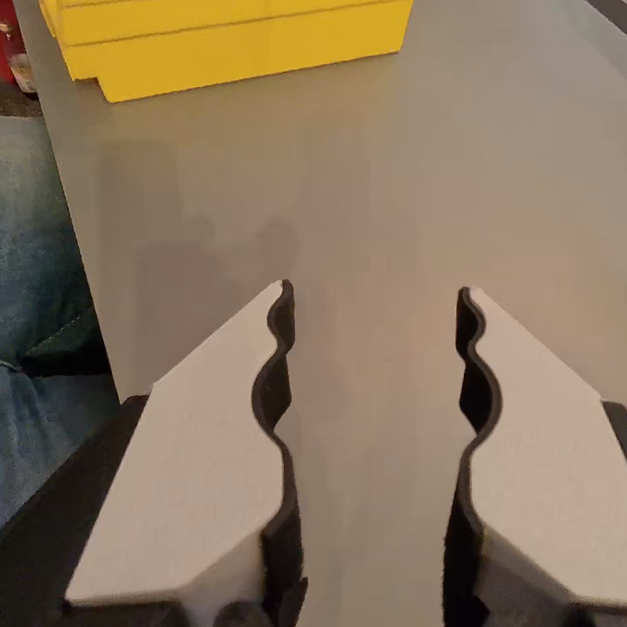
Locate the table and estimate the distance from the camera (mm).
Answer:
(426, 155), 422 mm

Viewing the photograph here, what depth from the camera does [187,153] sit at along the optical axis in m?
0.415

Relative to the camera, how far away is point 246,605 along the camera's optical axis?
6.0cm

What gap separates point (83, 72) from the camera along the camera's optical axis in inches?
16.28

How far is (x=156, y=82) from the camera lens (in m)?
0.441

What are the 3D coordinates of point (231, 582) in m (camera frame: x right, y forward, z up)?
(-0.010, 0.067, -0.035)

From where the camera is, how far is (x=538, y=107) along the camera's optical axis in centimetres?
46.6

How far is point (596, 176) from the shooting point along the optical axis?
41.5 centimetres

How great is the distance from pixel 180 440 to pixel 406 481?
211 mm

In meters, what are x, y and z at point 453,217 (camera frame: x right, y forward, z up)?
(0.108, 0.385, 0.070)

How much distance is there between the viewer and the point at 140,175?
40.0 cm

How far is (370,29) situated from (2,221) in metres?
0.334

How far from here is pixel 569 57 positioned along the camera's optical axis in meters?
0.517
